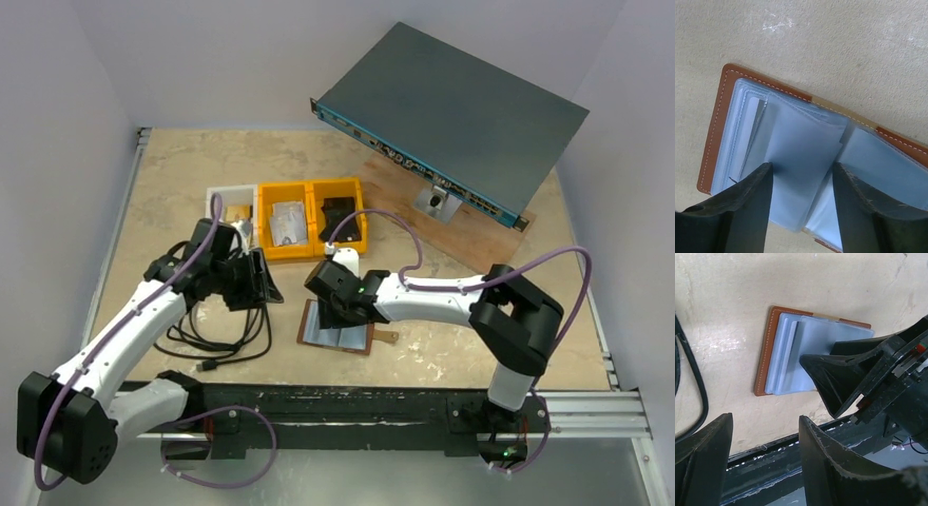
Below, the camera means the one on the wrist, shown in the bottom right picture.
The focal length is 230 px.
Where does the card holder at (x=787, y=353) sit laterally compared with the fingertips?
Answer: Right: 2.0 centimetres
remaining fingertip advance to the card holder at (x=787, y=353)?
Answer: Approx. 11.4 centimetres
